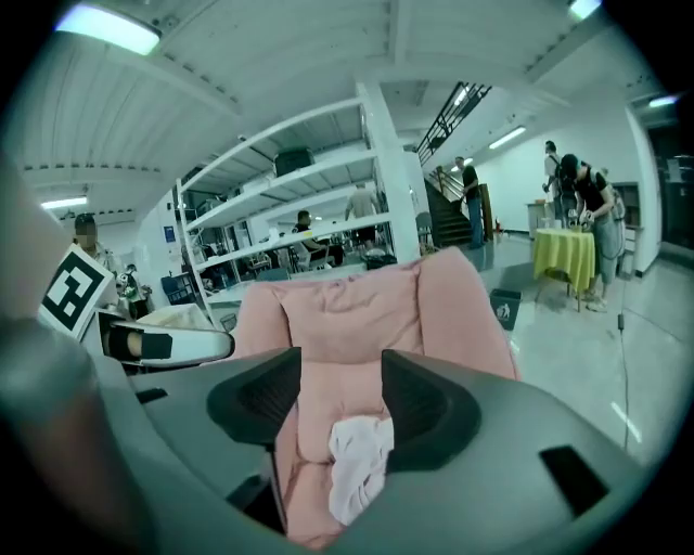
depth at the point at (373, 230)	287.2 cm
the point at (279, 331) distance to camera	40.5 cm
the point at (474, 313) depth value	26.2 cm
